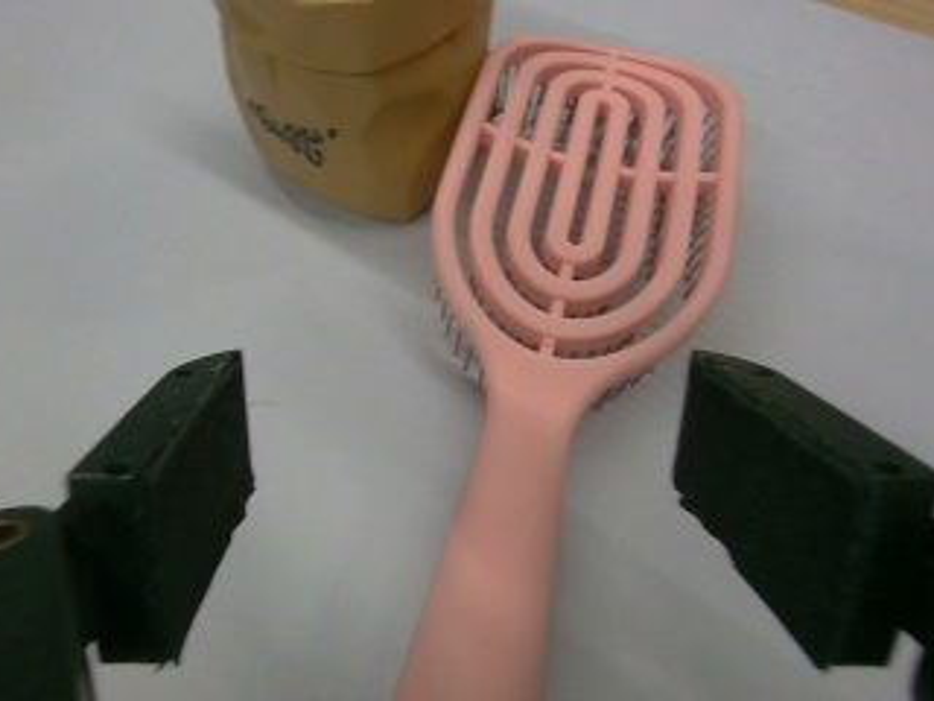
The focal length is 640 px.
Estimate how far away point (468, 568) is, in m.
0.126
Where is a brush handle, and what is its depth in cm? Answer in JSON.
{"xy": [474, 661], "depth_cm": 11.8}
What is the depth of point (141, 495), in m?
0.064
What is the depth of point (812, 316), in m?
0.176
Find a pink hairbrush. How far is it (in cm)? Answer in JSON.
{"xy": [588, 197], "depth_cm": 16.6}
